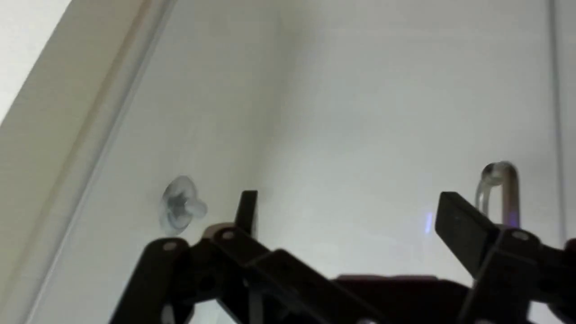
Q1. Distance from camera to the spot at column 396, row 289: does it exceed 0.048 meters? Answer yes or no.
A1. yes

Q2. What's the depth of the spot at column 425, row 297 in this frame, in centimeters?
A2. 8.9 centimeters

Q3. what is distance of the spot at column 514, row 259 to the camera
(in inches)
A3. 3.7 inches

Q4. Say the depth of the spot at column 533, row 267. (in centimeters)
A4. 9.1 centimeters

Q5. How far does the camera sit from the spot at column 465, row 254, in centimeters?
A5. 13.2 centimeters

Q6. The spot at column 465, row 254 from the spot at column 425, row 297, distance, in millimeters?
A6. 55 millimeters

